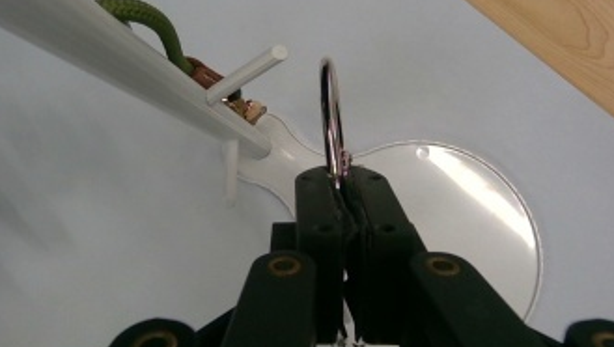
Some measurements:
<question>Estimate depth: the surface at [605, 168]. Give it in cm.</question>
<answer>~28.8 cm</answer>
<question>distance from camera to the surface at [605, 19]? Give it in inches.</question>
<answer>~12.7 in</answer>
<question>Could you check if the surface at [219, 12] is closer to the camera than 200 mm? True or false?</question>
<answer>false</answer>
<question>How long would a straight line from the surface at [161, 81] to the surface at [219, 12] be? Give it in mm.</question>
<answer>~217 mm</answer>
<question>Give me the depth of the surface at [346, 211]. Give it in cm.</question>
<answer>~10.4 cm</answer>
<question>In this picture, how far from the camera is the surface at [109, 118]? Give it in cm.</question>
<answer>~35.8 cm</answer>
